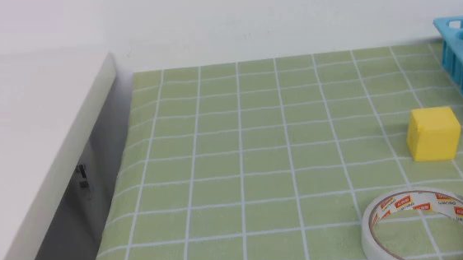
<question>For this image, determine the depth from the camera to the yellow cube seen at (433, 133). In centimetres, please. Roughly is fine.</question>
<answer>The depth is 45 cm.</answer>
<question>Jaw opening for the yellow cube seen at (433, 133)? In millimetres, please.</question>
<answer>Best guess: 46 mm.</answer>
